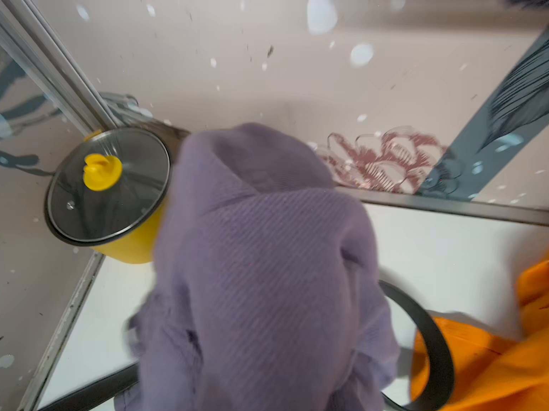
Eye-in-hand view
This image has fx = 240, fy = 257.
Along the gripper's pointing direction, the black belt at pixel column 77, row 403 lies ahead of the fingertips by 0.108 m.
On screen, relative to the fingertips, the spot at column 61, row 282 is higher.
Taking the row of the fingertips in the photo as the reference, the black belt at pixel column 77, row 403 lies below it.
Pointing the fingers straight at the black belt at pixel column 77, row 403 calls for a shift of 0.226 m left and 0.262 m down.
